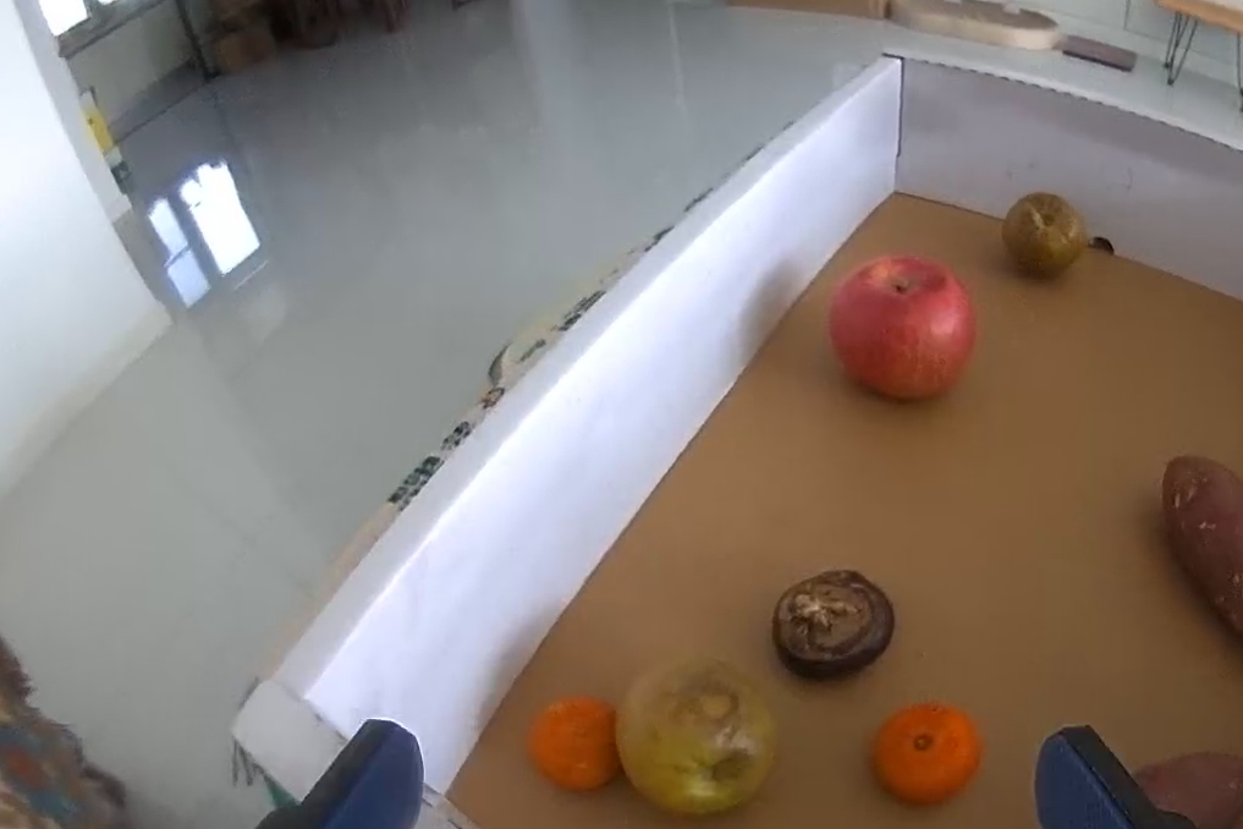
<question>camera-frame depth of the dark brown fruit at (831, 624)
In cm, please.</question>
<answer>25.0 cm</answer>
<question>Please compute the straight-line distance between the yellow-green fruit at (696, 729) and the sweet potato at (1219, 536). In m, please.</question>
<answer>0.211 m</answer>
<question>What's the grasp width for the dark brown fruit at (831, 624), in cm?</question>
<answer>4.2 cm</answer>
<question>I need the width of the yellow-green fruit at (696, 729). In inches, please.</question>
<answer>1.8 in</answer>
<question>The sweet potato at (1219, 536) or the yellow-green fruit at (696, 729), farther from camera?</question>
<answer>The sweet potato</answer>
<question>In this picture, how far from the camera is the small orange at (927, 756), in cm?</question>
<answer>21.9 cm</answer>
